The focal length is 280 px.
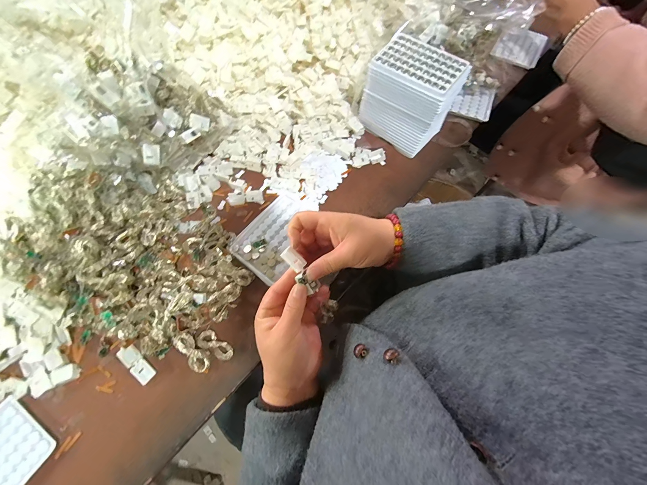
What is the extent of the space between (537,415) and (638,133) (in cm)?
58.0

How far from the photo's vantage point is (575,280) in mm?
203

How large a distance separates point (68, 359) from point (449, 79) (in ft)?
2.129

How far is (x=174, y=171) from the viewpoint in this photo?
45.6 centimetres

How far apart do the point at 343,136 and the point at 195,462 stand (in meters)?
1.139

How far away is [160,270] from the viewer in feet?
1.304

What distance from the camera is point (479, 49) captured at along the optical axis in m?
0.528

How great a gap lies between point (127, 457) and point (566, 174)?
3.437 feet

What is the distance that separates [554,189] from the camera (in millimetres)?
770

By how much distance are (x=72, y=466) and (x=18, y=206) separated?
0.351 m

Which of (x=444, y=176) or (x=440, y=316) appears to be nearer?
(x=440, y=316)

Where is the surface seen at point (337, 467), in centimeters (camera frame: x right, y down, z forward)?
(1.1, 17.8, 22.2)

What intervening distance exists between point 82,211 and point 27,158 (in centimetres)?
16.5

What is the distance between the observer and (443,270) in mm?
322

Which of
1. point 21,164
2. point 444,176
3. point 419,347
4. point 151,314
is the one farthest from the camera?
point 444,176

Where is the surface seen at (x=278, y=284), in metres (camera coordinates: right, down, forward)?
(-0.050, 0.046, 0.310)

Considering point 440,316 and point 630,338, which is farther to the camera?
point 440,316

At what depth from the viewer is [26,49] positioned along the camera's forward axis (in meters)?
0.418

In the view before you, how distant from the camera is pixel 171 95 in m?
0.411

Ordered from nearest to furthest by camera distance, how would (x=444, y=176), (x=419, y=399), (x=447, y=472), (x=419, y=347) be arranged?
1. (x=447, y=472)
2. (x=419, y=399)
3. (x=419, y=347)
4. (x=444, y=176)

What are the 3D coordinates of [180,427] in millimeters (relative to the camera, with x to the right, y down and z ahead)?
(-178, 229, 347)

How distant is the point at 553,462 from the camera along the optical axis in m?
0.164

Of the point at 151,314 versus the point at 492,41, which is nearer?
the point at 151,314
